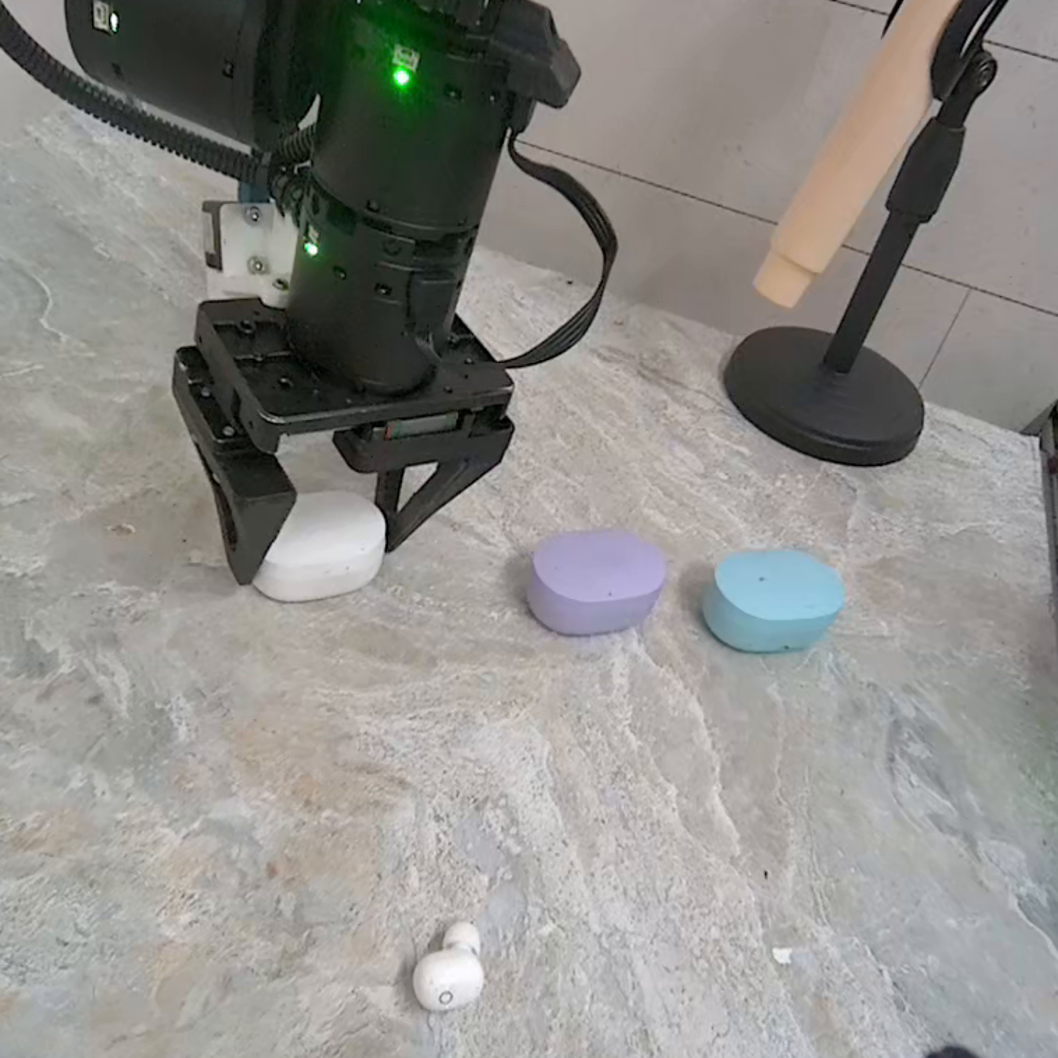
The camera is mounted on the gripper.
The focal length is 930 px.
**Question:** Compared with the light blue oval plastic case at column 775, row 596, is the lilac oval charging case at column 599, row 572 further right or left in the photo?
**Answer:** Left.

**Question:** Taking the lilac oval charging case at column 599, row 572 as the fixed target, in which direction, right or left, must the white charging case at column 328, row 545 travel within the frame?
**Answer:** Right.

**Question:** With an aperture of 0.027 meters, is the gripper too narrow for the lilac oval charging case at column 599, row 572? Answer yes or no.
**Answer:** Yes.

